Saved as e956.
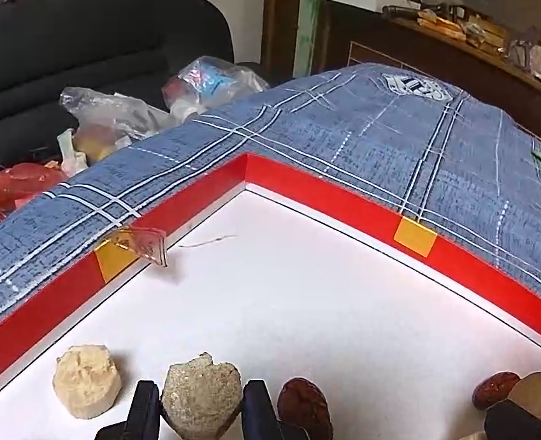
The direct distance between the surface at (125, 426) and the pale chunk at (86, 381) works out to 57 millimeters.
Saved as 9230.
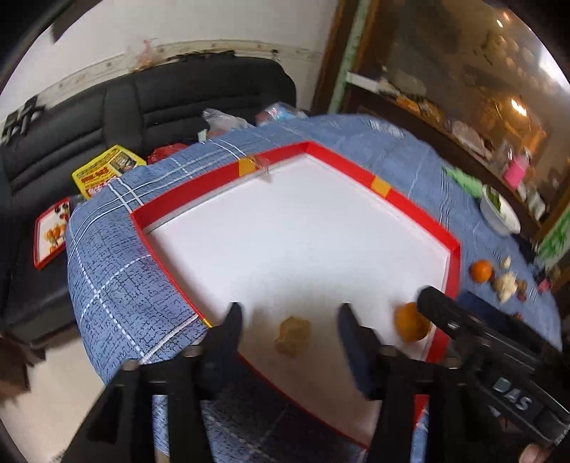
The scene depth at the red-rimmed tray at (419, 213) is 246 millimeters.
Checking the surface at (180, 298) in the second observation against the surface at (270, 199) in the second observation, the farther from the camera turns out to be the surface at (270, 199) in the second observation.
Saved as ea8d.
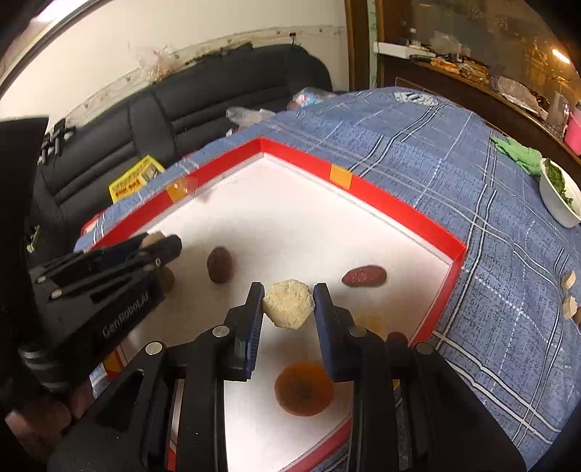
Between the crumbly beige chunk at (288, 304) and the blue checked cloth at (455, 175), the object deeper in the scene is the blue checked cloth.
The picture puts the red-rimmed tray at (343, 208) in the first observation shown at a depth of 249 millimeters.
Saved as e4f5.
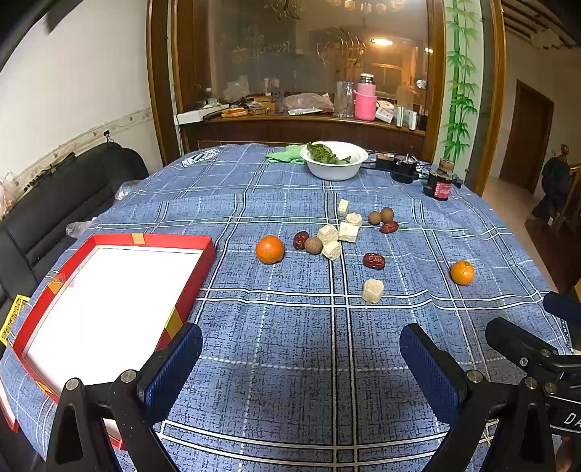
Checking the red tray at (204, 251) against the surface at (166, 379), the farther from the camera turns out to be the red tray at (204, 251).
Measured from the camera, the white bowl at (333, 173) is 467 millimeters away.
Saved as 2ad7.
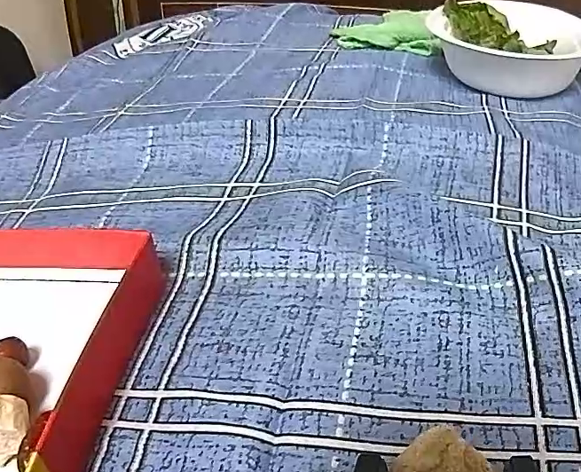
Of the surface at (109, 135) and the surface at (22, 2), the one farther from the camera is the surface at (22, 2).
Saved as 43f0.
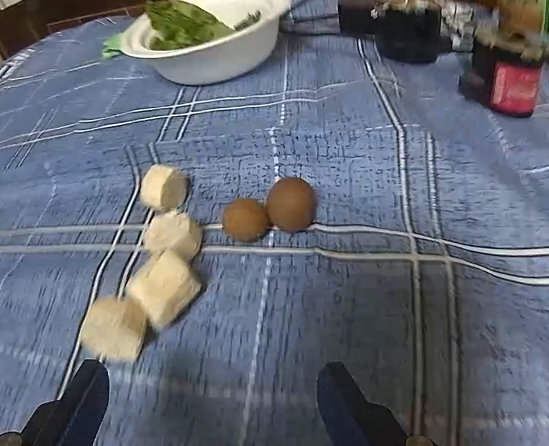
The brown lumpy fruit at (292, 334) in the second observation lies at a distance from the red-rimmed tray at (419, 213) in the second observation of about 231 millimeters.
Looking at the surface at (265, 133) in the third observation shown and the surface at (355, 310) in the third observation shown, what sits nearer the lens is the surface at (355, 310) in the third observation shown.
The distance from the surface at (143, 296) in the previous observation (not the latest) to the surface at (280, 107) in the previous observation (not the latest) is 225 millimeters.
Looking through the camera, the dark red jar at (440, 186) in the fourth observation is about 418 millimeters away.
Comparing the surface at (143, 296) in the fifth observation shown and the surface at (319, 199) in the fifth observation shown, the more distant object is the surface at (319, 199) in the fifth observation shown.
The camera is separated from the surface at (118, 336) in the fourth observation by 187 millimeters.
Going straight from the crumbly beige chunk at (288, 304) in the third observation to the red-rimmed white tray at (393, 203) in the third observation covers 131 millimeters.
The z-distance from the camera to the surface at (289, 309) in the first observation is 192 millimeters.
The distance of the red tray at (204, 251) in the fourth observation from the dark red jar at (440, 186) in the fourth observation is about 464 millimeters.
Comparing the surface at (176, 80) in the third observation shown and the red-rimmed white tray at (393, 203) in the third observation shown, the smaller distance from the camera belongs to the red-rimmed white tray at (393, 203) in the third observation shown.
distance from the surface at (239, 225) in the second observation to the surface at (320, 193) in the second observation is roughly 109 millimeters
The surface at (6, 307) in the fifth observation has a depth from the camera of 247 millimeters.
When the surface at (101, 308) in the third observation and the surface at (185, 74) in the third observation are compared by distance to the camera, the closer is the surface at (101, 308) in the third observation.
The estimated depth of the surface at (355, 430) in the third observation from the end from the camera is 125 millimeters.
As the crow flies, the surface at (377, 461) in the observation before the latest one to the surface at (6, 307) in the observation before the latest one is 216 millimeters.
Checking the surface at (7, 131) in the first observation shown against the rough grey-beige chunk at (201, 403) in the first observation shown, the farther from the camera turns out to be the surface at (7, 131) in the first observation shown.
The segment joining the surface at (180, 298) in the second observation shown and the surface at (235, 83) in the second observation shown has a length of 1153 millimeters.
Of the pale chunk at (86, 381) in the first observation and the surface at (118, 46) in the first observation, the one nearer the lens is the pale chunk at (86, 381) in the first observation.
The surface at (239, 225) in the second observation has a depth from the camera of 195 millimeters.
